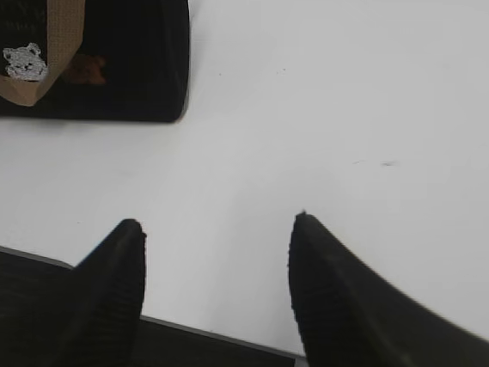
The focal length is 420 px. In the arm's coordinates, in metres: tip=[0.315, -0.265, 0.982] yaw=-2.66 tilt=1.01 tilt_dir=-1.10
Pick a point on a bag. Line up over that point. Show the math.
Bag: pixel (135, 50)
Going straight down, the gripper lands at: (210, 365)
Offset right in the picture ≈ -0.061 m
Offset up in the picture ≈ 0.217 m
Picture right, in the arm's axes = (cos(yaw), sin(yaw)) = (cos(-2.66), sin(-2.66)) = (-0.886, -0.463)
Picture up, in the arm's axes = (-sin(yaw), cos(yaw)) = (0.463, -0.886)
Move = offset right * picture right + offset up * picture up = -0.061 * (-0.886, -0.463) + 0.217 * (0.463, -0.886) = (0.155, -0.164) m
Target = tip + move = (0.315, -0.265) + (0.155, -0.164) = (0.470, -0.429) m
Length of the move = sqrt(0.155^2 + (-0.164)^2) = 0.226 m
Lined up before moving (within 0.02 m)? 0.226 >= 0.02, so no
